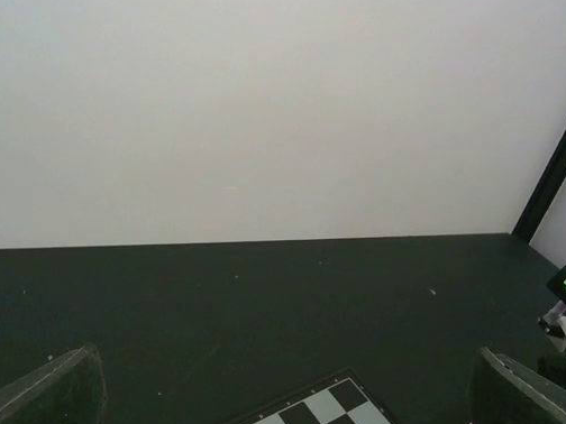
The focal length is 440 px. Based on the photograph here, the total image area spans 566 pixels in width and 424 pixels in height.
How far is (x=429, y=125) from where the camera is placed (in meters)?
0.724

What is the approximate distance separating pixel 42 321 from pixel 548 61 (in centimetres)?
84.2

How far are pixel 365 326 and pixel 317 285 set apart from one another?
0.095m

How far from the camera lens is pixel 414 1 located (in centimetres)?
60.8

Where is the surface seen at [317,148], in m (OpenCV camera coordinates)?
(0.053, -0.097, 0.682)

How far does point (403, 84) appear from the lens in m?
0.670

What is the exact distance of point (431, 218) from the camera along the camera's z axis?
2.753 feet

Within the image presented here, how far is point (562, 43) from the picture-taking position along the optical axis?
721 mm

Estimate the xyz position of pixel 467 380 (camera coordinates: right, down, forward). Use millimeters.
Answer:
(222, 203, 517)

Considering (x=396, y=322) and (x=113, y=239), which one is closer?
(x=396, y=322)

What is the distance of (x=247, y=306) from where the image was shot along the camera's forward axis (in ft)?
1.861

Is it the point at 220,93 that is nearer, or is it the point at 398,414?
the point at 398,414

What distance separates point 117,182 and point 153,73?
0.520 feet

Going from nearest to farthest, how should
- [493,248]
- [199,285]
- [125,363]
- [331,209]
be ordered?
[125,363] → [199,285] → [331,209] → [493,248]

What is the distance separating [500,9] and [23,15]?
0.636 m

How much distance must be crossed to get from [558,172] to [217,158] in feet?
2.181

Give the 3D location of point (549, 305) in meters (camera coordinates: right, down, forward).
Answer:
(0.426, 0.150, 0.690)

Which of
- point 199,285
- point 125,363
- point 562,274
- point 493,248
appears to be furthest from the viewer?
point 493,248

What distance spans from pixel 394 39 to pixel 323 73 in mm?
113

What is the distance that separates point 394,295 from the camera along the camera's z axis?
0.642 metres

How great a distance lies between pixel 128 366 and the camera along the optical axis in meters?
0.454

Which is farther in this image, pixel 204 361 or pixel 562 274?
pixel 204 361

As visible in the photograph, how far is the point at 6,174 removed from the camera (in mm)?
559
